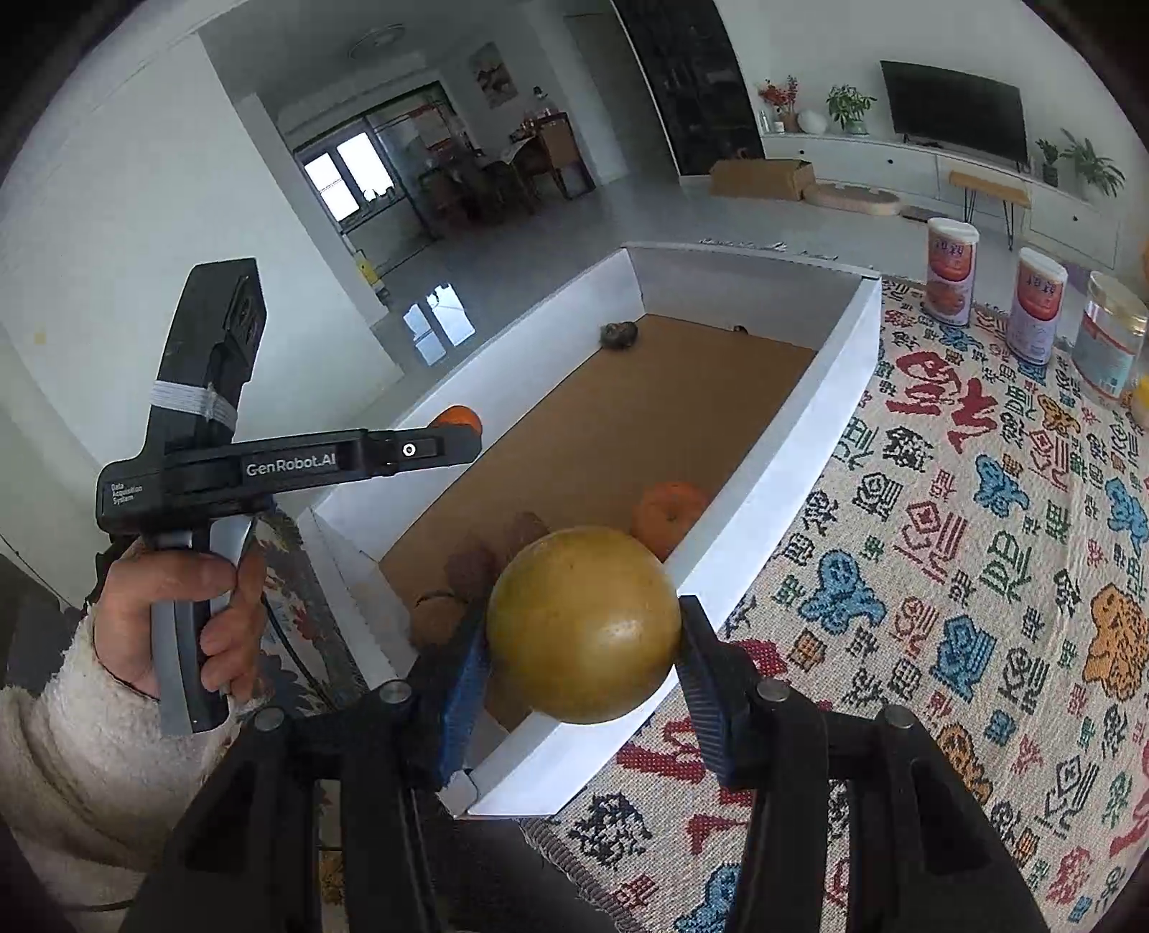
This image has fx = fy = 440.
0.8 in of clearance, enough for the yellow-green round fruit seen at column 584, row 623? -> No.
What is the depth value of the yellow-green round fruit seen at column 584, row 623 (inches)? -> 3.8 in.
